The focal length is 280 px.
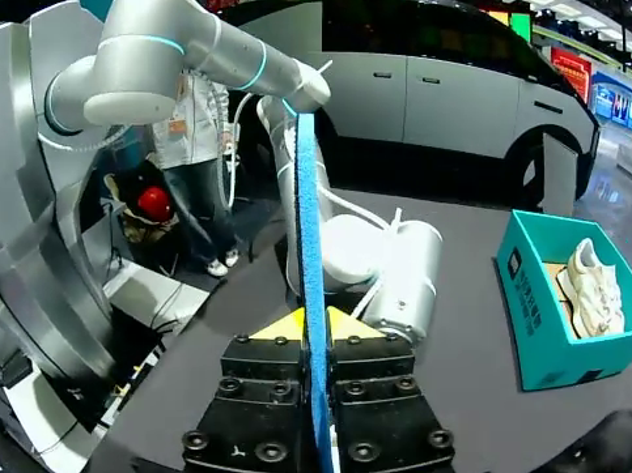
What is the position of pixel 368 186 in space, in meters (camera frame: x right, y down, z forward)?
(0.524, -0.499, 2.704)

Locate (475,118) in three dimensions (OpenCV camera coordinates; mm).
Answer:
(1404, -999, 1968)

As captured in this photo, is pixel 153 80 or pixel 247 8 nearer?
pixel 153 80

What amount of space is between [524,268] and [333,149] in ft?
7.76

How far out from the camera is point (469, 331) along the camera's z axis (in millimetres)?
443

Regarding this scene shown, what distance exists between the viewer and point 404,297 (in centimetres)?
35.4

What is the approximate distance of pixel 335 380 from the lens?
0.08 metres

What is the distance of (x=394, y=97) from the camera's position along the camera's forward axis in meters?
2.11

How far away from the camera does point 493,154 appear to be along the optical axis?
2085 millimetres

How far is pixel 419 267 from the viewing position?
1.251 feet

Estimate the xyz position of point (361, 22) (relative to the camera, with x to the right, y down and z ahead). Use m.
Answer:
(0.409, -1.847, 1.865)

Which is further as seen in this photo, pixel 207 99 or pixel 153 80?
pixel 207 99

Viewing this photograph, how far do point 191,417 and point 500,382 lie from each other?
494mm

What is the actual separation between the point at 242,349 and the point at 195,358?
1.376 feet

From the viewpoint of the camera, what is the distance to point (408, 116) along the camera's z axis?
7.126ft

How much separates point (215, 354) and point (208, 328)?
0.06 metres

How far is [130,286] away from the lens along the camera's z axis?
0.86 m

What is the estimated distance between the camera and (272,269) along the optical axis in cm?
61.8

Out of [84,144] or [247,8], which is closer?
[84,144]

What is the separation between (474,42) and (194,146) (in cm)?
234.8

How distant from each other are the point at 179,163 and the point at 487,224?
1.38 metres

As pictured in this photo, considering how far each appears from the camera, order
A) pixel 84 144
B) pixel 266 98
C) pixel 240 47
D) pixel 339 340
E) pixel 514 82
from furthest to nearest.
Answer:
1. pixel 514 82
2. pixel 266 98
3. pixel 84 144
4. pixel 240 47
5. pixel 339 340

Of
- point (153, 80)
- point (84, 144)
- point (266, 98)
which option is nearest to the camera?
point (153, 80)
